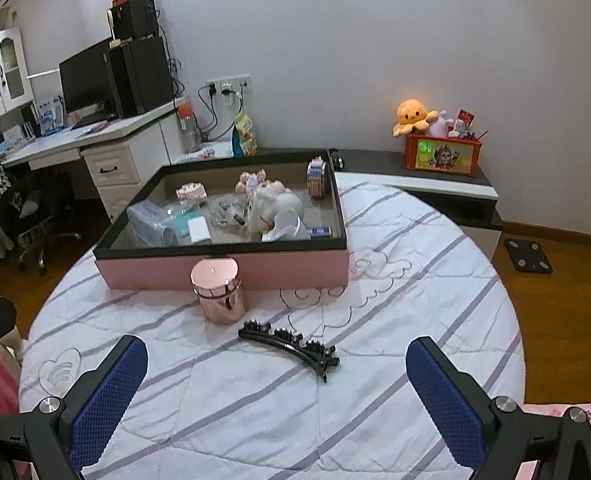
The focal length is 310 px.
How far is the spot at pixel (321,385) from me, looking through this camera? Report lengths in m. Answer: 0.221
Between the spot at pixel (149,305) and the spot at pixel (500,193), which is nearer the lens? Answer: spot at pixel (149,305)
Which of these is closer to the viewer: the spot at pixel (418,33) or the spot at pixel (512,337)? Answer: spot at pixel (512,337)
